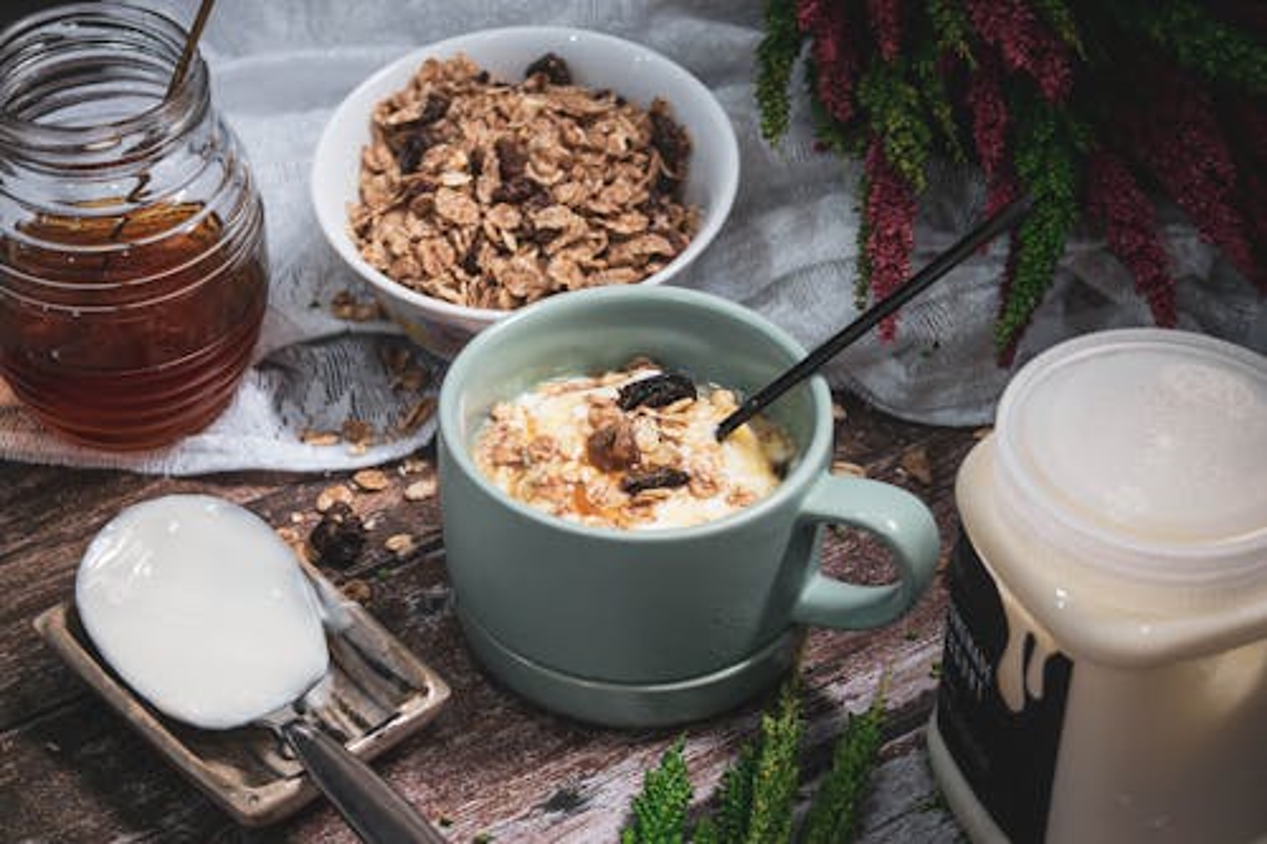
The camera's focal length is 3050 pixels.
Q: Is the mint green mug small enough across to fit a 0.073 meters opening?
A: no
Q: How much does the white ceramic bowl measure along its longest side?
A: approx. 0.137 meters
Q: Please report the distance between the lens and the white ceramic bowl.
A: approx. 1.050 meters
